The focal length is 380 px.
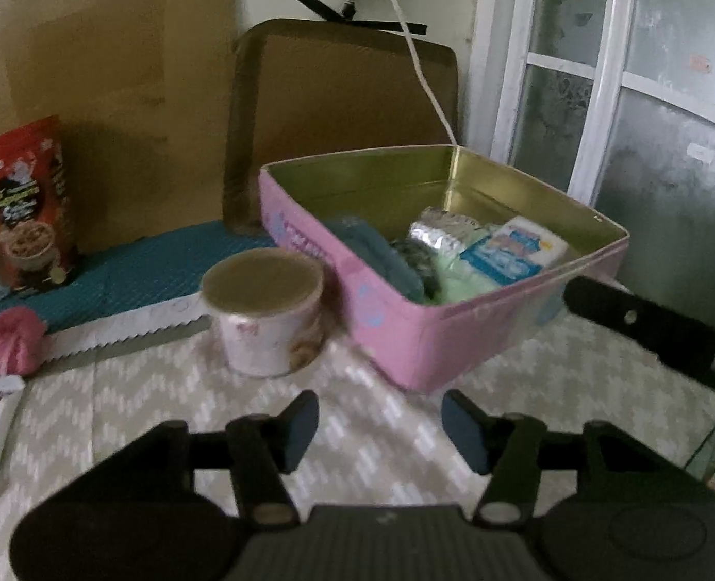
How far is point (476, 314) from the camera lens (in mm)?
225

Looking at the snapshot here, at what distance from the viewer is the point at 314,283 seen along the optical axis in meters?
0.252

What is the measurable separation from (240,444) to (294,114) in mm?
481

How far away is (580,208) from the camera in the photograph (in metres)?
0.385

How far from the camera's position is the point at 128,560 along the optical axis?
40 millimetres

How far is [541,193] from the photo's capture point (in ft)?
1.414

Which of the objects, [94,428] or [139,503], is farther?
[94,428]

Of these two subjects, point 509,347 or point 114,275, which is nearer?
point 509,347

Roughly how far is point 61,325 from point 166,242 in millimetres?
178

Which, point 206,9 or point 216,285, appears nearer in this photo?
point 216,285

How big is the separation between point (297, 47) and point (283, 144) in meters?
0.137

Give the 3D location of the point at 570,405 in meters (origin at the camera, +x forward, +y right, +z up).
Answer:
(0.237, 0.153, -0.082)

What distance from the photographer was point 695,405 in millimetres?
234

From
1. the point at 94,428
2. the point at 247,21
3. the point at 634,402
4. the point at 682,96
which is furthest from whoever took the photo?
the point at 247,21

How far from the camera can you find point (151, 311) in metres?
0.307

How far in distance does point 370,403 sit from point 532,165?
54.8 centimetres

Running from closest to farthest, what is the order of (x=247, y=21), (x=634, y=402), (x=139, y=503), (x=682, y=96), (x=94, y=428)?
1. (x=139, y=503)
2. (x=94, y=428)
3. (x=634, y=402)
4. (x=682, y=96)
5. (x=247, y=21)

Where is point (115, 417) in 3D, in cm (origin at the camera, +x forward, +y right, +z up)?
(21.2, -16.6, -8.3)

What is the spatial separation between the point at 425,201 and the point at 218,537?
1.760ft

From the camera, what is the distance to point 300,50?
0.430 metres

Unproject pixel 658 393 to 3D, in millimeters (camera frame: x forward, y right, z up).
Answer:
(243, 254, -86)

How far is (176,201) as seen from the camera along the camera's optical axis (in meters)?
0.475

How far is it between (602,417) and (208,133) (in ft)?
1.747
